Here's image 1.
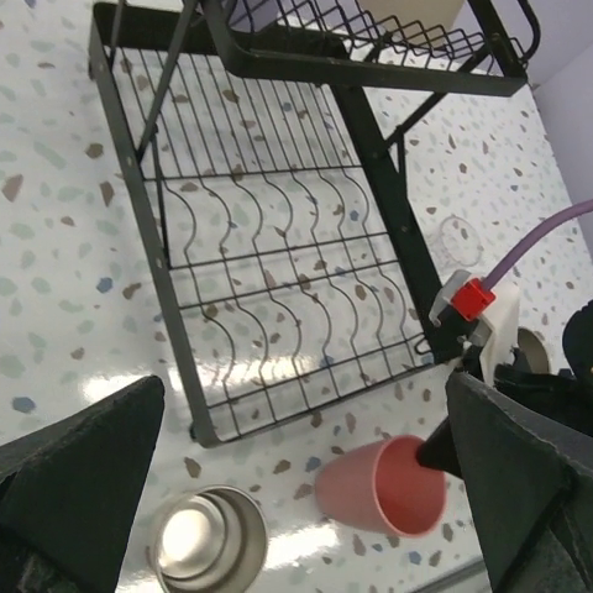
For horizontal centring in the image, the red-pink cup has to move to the left.
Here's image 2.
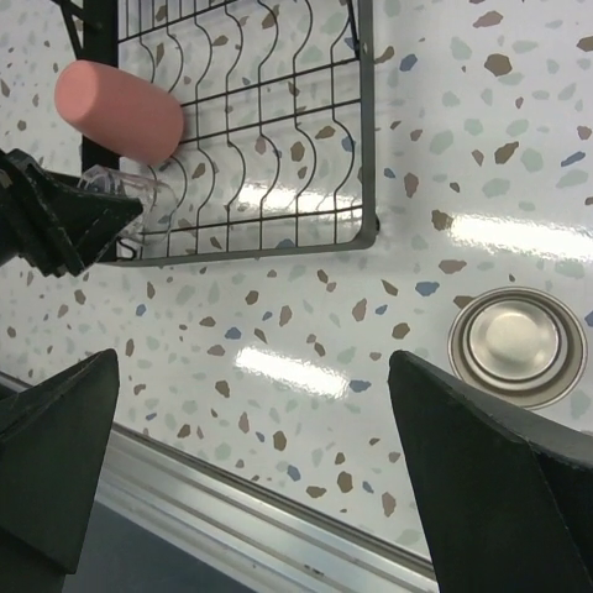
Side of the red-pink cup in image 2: left.
